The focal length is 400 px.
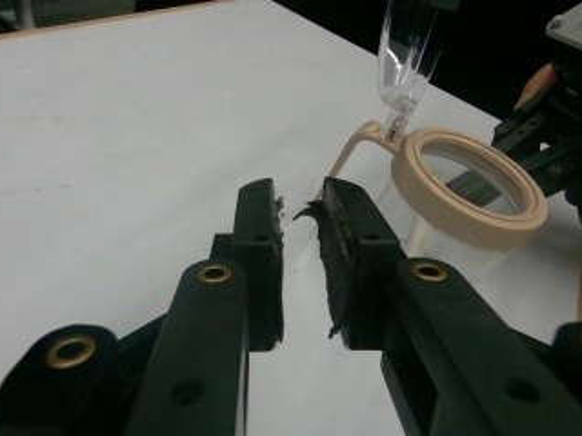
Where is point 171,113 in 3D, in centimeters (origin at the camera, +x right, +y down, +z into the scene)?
(-10.0, -8.8, 32.5)

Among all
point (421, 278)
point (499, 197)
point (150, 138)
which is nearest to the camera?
point (421, 278)

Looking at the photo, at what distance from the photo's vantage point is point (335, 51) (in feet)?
1.741

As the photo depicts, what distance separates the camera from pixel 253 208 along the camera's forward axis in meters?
0.098

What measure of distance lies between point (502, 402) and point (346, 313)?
0.126 ft

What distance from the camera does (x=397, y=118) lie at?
0.211 m

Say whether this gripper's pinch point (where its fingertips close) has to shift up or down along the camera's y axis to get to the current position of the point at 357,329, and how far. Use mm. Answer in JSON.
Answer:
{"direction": "down", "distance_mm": 28}

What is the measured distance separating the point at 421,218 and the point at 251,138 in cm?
17.9

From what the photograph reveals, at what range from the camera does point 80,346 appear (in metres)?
0.060

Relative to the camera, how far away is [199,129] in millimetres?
322

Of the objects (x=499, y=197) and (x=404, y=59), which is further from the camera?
(x=499, y=197)

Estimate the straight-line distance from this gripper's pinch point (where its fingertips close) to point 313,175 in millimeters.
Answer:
221

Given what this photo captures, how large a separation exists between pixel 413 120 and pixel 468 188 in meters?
0.222

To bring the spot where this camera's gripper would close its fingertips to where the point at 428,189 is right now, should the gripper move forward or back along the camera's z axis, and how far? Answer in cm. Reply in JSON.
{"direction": "forward", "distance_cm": 8.7}

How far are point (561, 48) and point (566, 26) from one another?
1.3 centimetres

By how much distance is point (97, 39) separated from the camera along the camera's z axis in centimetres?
37.5

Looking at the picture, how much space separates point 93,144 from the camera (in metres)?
0.273

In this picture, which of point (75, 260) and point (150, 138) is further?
point (150, 138)

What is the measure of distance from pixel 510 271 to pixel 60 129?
35.5 cm

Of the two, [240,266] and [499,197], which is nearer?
[240,266]

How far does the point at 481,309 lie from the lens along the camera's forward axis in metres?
0.064

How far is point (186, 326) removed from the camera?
61 millimetres

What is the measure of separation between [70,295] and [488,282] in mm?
280

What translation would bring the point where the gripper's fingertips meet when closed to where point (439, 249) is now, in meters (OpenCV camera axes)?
(0.076, 0.021, 0.098)

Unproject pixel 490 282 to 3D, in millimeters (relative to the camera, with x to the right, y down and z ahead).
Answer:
(148, 48, 301)

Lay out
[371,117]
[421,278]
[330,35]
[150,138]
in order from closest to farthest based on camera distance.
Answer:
[421,278], [150,138], [371,117], [330,35]

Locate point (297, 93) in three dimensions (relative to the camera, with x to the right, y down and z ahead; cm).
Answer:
(0.6, -13.1, 41.6)
